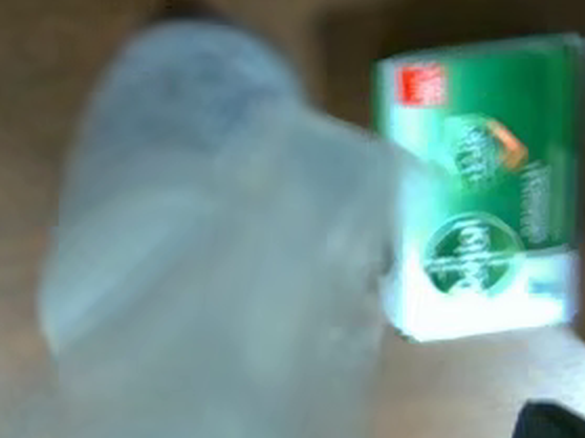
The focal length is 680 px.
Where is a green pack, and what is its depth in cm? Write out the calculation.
Pixel: (479, 105)
Endpoints: (480, 44), (493, 329)
Span in the image = sqrt((493 - 480)^2 + (329 - 44)^2) = 285 px
Real span ≈ 8.7 cm
Distance from the camera = focal length * real span / span in the image = 680 * 8.7 / 285 = 20.8 cm
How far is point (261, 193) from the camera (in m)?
0.220
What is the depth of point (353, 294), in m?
0.233
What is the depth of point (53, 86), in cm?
21.5
